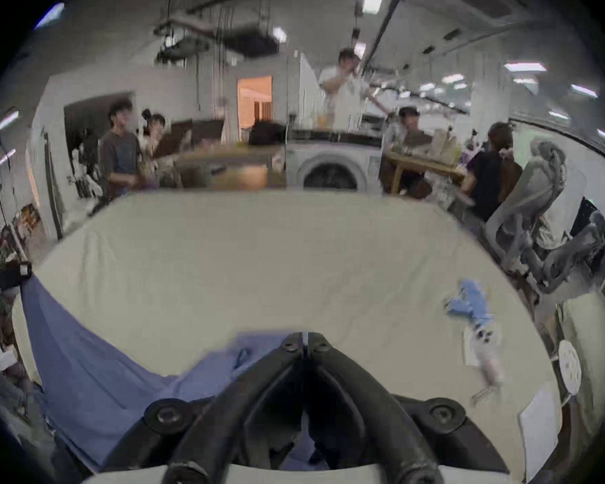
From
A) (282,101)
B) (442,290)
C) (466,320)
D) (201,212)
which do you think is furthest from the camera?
(282,101)

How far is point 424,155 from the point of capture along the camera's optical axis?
1.012m

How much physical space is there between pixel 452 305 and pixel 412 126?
1.978 m

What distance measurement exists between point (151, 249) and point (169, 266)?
154mm

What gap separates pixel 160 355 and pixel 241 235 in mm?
413

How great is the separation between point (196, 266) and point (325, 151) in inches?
38.03

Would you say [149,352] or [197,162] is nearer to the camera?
[149,352]

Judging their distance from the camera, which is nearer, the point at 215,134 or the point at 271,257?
the point at 271,257

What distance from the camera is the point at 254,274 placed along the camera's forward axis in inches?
17.49

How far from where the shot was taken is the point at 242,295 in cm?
39.1

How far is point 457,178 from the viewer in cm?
98.0

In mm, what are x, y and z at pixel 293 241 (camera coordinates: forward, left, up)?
(566, 26, 3)

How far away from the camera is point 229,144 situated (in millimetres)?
1343

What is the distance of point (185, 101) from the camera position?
401.2cm

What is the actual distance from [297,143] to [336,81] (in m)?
0.978

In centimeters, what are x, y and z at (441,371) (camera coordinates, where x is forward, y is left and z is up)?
(23.0, -23.9, -22.0)

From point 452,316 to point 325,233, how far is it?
42.1 centimetres

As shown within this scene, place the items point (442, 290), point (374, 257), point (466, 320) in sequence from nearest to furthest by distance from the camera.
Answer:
point (466, 320) < point (442, 290) < point (374, 257)

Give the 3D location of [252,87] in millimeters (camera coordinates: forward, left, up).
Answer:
(4625, 1515, 4723)

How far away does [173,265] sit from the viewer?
18.20 inches

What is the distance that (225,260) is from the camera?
48.7cm

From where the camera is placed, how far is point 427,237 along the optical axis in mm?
594

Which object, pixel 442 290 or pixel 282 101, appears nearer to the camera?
pixel 442 290
